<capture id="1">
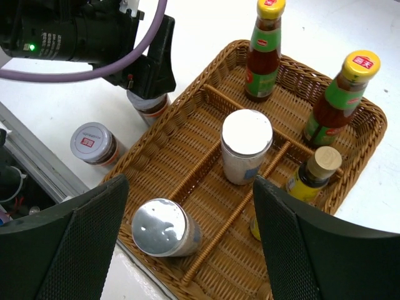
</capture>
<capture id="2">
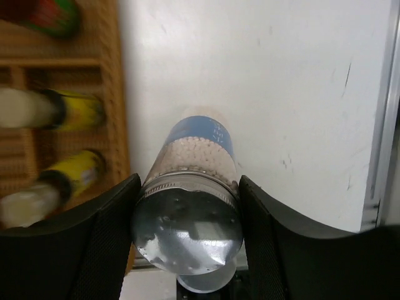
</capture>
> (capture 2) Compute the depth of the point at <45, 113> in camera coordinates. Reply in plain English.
The z-distance from the camera to the point at <45, 113> is 7.4 inches.
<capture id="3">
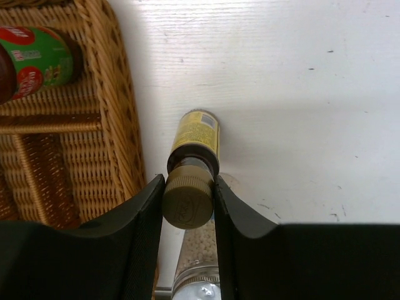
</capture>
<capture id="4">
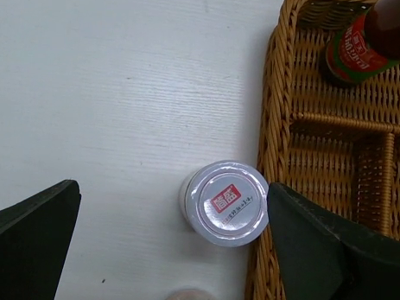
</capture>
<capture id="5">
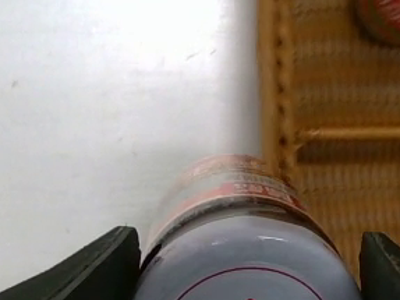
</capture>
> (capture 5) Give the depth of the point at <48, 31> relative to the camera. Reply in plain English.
Looking through the camera, the point at <48, 31> is about 12.5 inches away.
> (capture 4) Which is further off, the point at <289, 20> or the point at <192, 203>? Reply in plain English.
For the point at <289, 20> versus the point at <192, 203>, the deeper object is the point at <289, 20>.
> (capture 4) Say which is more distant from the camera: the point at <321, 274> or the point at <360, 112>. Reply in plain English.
Measured from the camera, the farther of the point at <321, 274> and the point at <360, 112> is the point at <360, 112>.
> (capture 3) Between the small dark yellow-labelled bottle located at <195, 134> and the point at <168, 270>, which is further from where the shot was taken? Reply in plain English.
Depth comparison of the point at <168, 270> and the small dark yellow-labelled bottle located at <195, 134>: the farther is the point at <168, 270>.
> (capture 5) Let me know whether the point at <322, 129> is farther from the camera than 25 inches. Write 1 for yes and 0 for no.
0
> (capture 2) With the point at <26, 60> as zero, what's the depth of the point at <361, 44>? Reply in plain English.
With the point at <26, 60> set to zero depth, the point at <361, 44> sits at 3.8 inches.
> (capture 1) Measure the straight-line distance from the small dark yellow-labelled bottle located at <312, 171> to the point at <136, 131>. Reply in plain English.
The Euclidean distance from the small dark yellow-labelled bottle located at <312, 171> to the point at <136, 131> measures 12.8 inches.
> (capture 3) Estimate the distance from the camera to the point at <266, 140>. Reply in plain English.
Measured from the camera, the point at <266, 140> is 10.5 inches away.
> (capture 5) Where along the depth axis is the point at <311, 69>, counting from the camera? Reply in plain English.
The photo places the point at <311, 69> at a depth of 12.5 inches.
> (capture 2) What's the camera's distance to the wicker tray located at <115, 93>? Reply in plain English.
Along the camera's viewing axis, the wicker tray located at <115, 93> is 10.5 inches out.
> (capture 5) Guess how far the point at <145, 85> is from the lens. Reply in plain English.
The distance from the camera to the point at <145, 85> is 12.6 inches.
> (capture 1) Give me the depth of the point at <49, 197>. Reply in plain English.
From where the picture was taken, the point at <49, 197> is about 17.3 inches away.
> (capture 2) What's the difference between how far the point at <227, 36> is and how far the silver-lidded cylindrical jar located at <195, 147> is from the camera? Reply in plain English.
Measured from the camera, the point at <227, 36> sits behind the silver-lidded cylindrical jar located at <195, 147> by 7.0 inches.
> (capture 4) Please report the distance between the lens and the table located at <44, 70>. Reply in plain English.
Measured from the camera, the table located at <44, 70> is 12.9 inches away.
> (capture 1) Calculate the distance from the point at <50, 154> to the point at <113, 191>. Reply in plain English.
The distance from the point at <50, 154> to the point at <113, 191> is 16.8 inches.
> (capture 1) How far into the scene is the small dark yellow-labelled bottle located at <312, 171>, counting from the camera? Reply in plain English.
The small dark yellow-labelled bottle located at <312, 171> sits 10.7 inches from the camera.
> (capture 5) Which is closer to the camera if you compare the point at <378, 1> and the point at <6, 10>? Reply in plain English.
Of the point at <378, 1> and the point at <6, 10>, the one in front from the camera's view is the point at <378, 1>.
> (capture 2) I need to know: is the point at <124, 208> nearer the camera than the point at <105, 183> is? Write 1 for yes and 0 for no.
1
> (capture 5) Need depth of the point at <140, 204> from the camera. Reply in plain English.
The distance between the camera and the point at <140, 204> comes out to 12.7 inches.
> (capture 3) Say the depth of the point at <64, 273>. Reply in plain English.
The scene depth at the point at <64, 273> is 1.8 inches.
